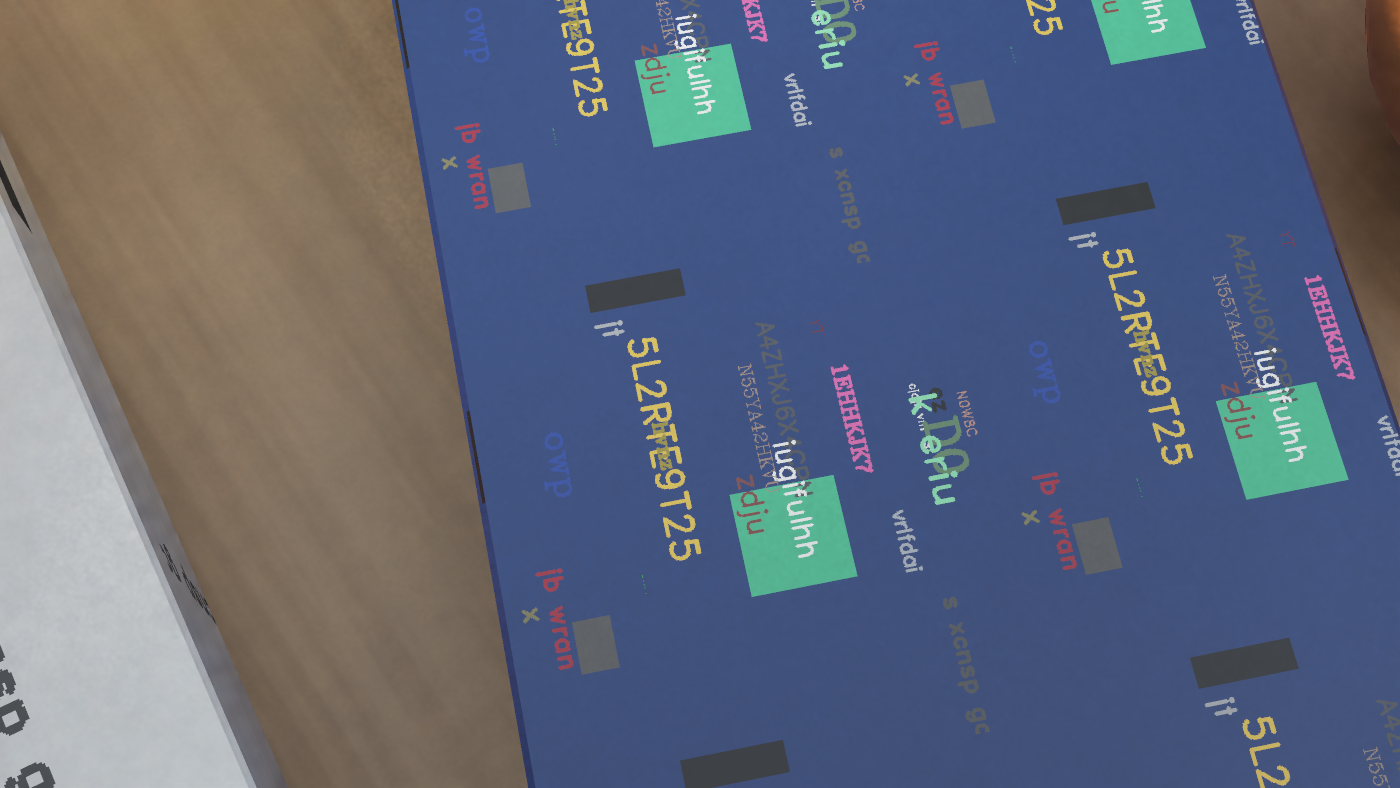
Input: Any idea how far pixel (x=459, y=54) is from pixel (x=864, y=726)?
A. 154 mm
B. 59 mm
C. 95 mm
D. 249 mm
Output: C. 95 mm
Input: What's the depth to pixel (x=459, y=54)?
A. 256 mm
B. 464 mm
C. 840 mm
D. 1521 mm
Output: A. 256 mm
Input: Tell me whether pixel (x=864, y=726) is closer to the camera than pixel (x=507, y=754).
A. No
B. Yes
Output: B. Yes
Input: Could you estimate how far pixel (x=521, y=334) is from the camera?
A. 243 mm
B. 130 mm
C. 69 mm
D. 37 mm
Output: A. 243 mm
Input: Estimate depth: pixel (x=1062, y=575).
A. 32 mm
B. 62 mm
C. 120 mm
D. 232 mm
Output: D. 232 mm
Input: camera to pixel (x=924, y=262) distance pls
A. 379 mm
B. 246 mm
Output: B. 246 mm
